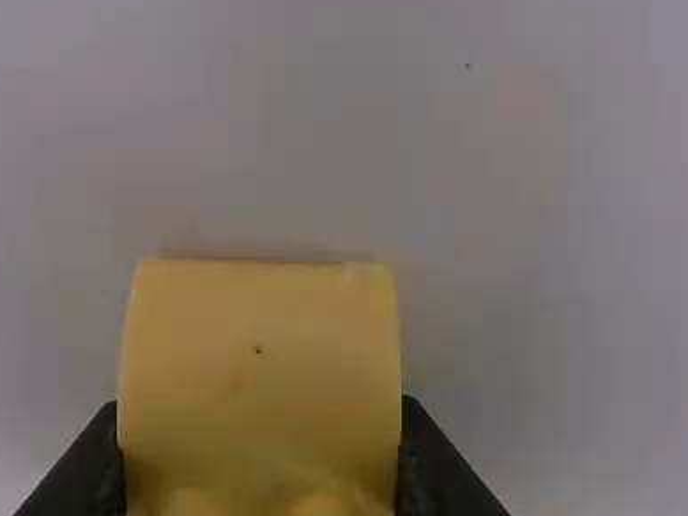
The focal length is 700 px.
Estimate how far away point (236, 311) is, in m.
0.079
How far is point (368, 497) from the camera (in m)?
0.077
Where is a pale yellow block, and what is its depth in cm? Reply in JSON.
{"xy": [262, 371], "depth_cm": 7.7}
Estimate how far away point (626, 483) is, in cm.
9.8
